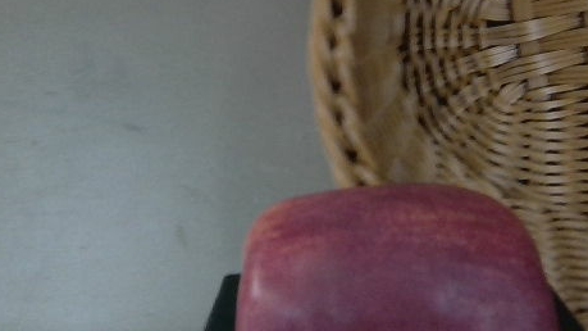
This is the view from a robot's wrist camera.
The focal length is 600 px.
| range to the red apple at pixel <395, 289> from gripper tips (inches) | 1.9 |
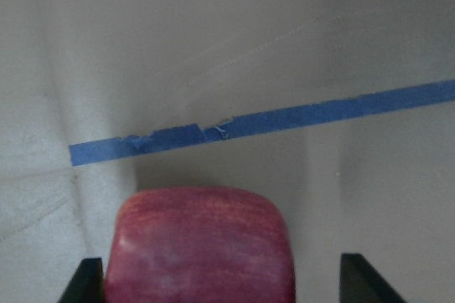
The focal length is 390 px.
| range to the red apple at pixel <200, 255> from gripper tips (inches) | 1.2 |
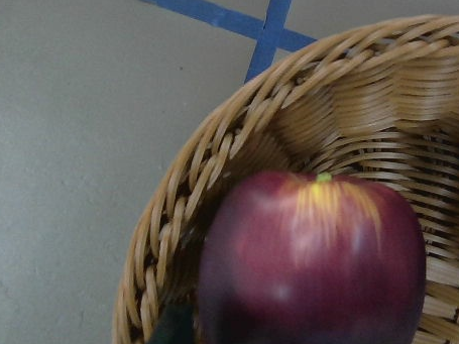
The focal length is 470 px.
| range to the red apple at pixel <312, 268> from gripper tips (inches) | 1.1 |
